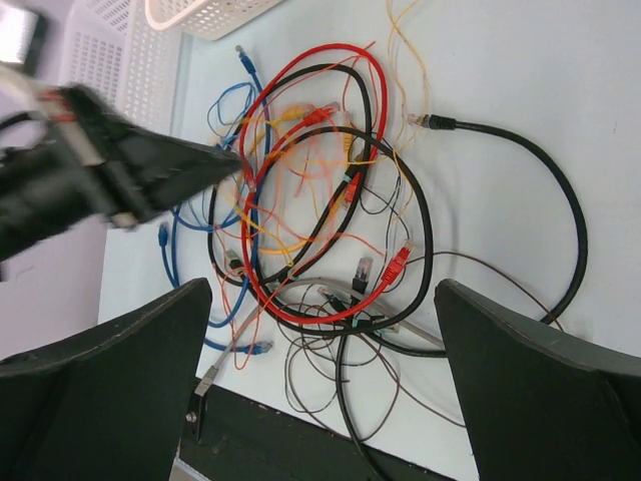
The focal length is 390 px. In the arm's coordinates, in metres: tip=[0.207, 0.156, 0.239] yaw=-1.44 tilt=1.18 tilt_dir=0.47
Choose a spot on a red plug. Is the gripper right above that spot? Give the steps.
Red plug: pixel (395, 270)
Where the gripper would land: (495, 298)
Gap right in the picture ≈ -0.074 m
Gap up in the picture ≈ 0.026 m
Picture right, in the arm's axes = (cos(yaw), sin(yaw)) = (cos(-1.44), sin(-1.44)) = (0.130, -0.991)
Picture up, in the arm's axes = (-sin(yaw), cos(yaw)) = (0.991, 0.130)
Move = gap right × picture right + gap up × picture up = -0.074 × (0.130, -0.991) + 0.026 × (0.991, 0.130) = (0.016, 0.077) m
Goal = tip + move = (0.207, 0.156) + (0.016, 0.077) = (0.223, 0.233) m
Length of the move = √(0.016² + 0.077²) = 0.079 m
Lined up (within 0.02 m)? 0.079 ≥ 0.02, so no
